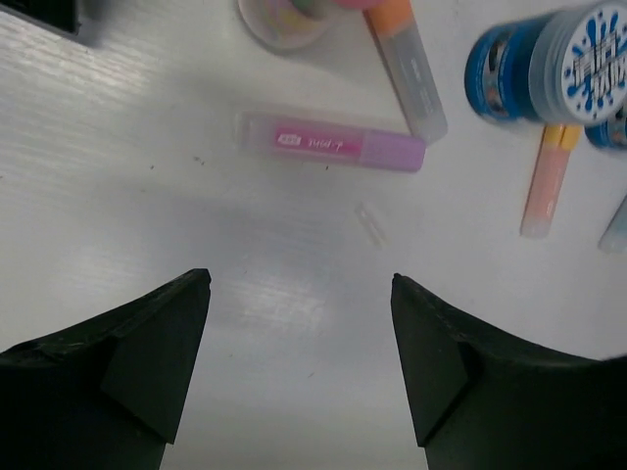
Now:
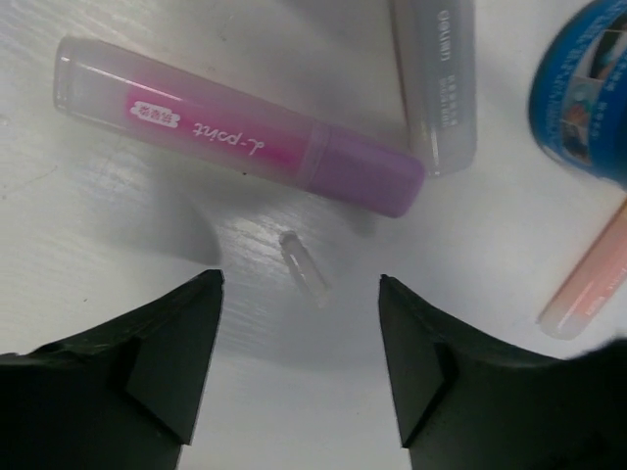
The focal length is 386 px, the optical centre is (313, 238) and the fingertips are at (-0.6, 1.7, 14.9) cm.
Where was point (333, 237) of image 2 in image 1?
[381, 194]
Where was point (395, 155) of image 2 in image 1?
[407, 136]
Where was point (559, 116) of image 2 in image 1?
[484, 95]
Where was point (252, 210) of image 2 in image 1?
[334, 187]
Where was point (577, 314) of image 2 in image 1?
[542, 218]
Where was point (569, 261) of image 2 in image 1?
[525, 184]
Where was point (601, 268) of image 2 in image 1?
[545, 182]
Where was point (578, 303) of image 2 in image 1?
[540, 211]
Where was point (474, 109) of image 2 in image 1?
[440, 102]
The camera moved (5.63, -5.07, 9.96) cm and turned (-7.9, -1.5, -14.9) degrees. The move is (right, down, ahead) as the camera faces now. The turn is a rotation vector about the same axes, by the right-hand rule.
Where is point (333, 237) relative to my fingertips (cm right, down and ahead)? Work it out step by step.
In image 1: (381, 194)
Lens distortion: small
With the camera's turn undone = (381, 194) rotated by (7.9, 1.5, 14.9) degrees = (409, 160)
Shift in y = 160 - 237 = -77 px
Pixels from centre = 160 - 238 = -78 px
Depth = (focal length * move down - pixels from centre * move ahead) / shift = (386 * (-5.07) - (-78) * 9.96) / (-77) = (-1957.02 - (-776.88)) / (-77) = -1180.14 / (-77) = 15.3 cm
Right of the camera = (x - centre x) * depth / focal length = (333 - 313) * 15.3 / 386 = 0.8 cm
Down from the camera = (y - centre y) * depth / focal length = (237 - 238) * 15.3 / 386 = 0.0 cm
From the fingertips = (right, down, depth) - fingertips = (0.8, 0.0, 15.3) - (-0.6, 1.7, 14.9) = (1.4, -1.7, 0.4) cm
Between the fingers? no
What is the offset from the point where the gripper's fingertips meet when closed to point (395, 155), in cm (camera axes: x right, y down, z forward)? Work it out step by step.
In image 1: (407, 136)
Lens distortion: small
With the camera's turn undone = (407, 136) rotated by (7.9, 1.5, 14.9) degrees = (453, 107)
Shift in x = 453 - 395 = 58 px
Pixels from centre = 453 - 313 = 140 px
Depth = (focal length * move right - pixels from centre * move ahead) / shift = (386 * 5.63 - 140 * 9.96) / 58 = (2173.18 - 1394.4) / 58 = 778.78 / 58 = 13.4 cm
Right of the camera = (x - centre x) * depth / focal length = (395 - 313) * 13.4 / 386 = 2.8 cm
Down from the camera = (y - centre y) * depth / focal length = (155 - 238) * 13.4 / 386 = -2.9 cm
From the fingertips = (right, down, depth) - fingertips = (2.8, -2.9, 13.4) - (-0.6, 1.7, 14.9) = (3.4, -4.6, -1.5) cm
Between the fingers? no
